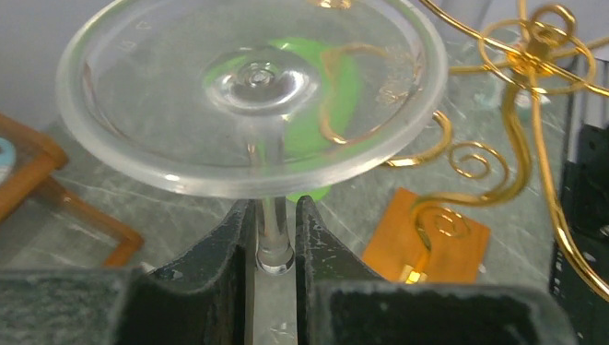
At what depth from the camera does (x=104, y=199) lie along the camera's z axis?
514mm

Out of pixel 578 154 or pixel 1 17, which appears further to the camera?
pixel 578 154

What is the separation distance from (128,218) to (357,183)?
0.30 metres

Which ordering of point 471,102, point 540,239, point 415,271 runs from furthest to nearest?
point 471,102, point 540,239, point 415,271

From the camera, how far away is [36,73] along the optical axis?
0.54m

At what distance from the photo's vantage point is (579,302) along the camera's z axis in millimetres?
449

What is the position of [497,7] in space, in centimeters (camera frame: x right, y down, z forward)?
(35.0, -29.8, 70.8)

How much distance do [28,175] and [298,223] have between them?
33.0 centimetres

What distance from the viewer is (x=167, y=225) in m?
0.49

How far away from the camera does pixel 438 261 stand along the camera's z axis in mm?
457

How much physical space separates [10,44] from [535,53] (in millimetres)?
590

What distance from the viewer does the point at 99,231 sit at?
19.05 inches

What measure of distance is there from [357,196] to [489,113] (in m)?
0.27

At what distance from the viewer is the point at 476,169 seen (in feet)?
1.82

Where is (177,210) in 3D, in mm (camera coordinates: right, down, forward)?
(-163, 48, 507)

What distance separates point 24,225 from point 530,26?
56.2 centimetres

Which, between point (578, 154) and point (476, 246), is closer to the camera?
point (476, 246)

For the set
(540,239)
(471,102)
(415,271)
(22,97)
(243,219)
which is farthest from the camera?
(471,102)

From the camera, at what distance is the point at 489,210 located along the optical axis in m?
0.52

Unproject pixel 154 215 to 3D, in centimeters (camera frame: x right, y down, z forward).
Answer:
(-19.0, 5.4, 50.2)

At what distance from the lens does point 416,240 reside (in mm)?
472

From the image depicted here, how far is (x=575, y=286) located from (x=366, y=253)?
241mm

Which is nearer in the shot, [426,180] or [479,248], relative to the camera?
[479,248]
